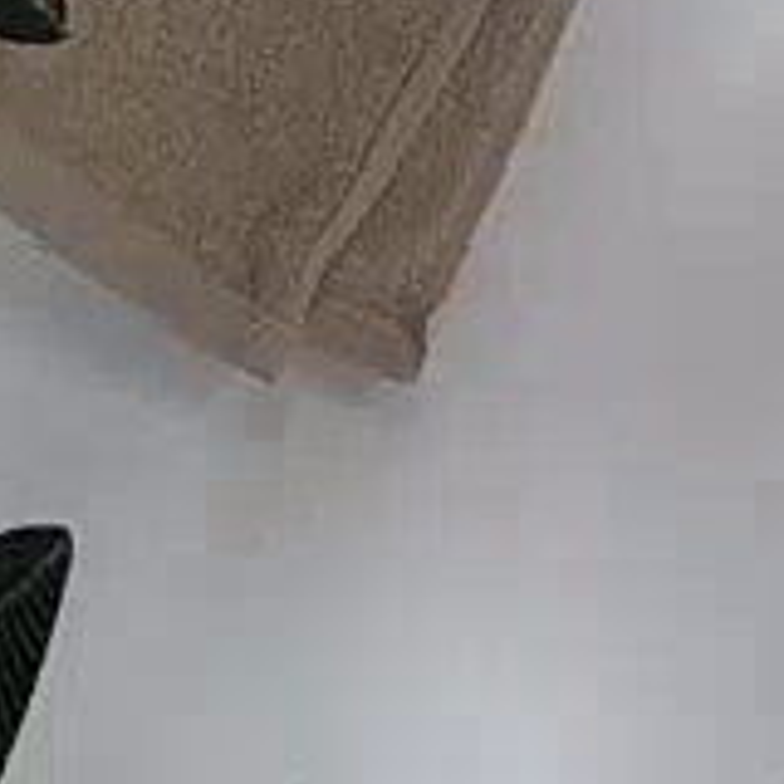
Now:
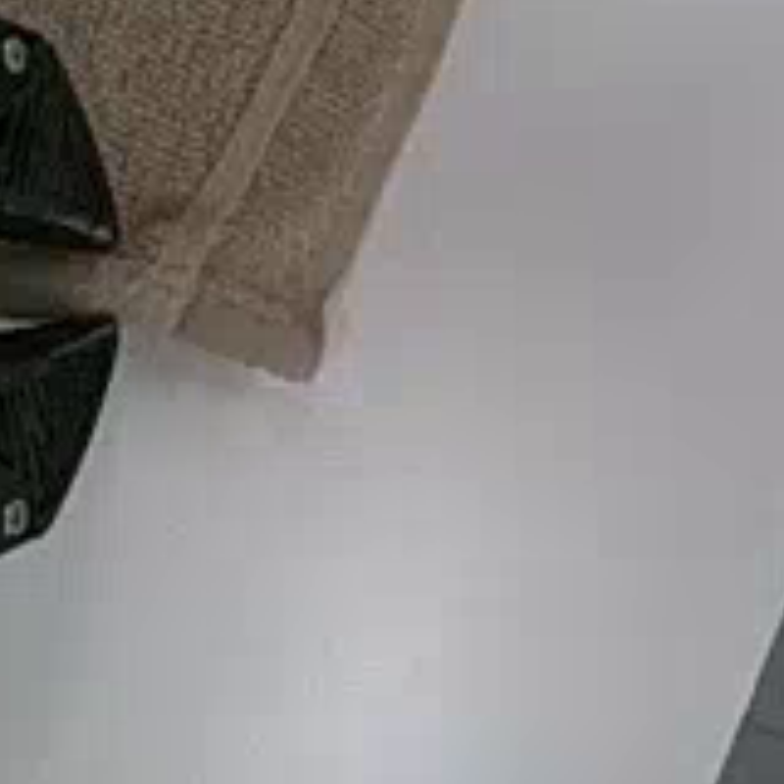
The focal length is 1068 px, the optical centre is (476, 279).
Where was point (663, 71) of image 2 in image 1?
[709, 143]
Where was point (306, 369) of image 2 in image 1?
[412, 373]
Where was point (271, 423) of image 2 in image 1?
[381, 425]
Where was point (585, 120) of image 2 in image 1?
[642, 183]
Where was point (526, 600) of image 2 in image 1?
[603, 604]
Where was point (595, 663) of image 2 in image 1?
[669, 672]
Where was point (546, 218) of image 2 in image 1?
[611, 264]
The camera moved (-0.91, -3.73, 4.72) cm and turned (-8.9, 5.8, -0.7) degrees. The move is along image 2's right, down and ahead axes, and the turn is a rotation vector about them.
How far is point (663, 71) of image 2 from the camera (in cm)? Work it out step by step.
In image 1: (709, 143)
Lens distortion: small
Without the rotation = (709, 143) rotated by (8.9, -5.8, 0.7) degrees = (606, -24)
Parallax in y = -24 - 71 = -95 px
Pixels from centre = -24 - 279 = -303 px
Depth = (focal length · move down - pixels from centre · move ahead) / parallax = (1068 · (-3.73) - (-303) · 4.72) / (-95) = (-3983.64 - (-1430.16)) / (-95) = -2553.48 / (-95) = 26.9 cm
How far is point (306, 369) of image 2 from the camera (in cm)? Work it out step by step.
In image 1: (412, 373)
Lens distortion: small
Without the rotation = (412, 373) rotated by (8.9, -5.8, 0.7) degrees = (302, 205)
Parallax in y = 205 - 369 = -164 px
Pixels from centre = 205 - 279 = -74 px
Depth = (focal length · move down - pixels from centre · move ahead) / parallax = (1068 · (-3.73) - (-74) · 4.72) / (-164) = (-3983.64 - (-349.28)) / (-164) = -3634.36 / (-164) = 22.2 cm
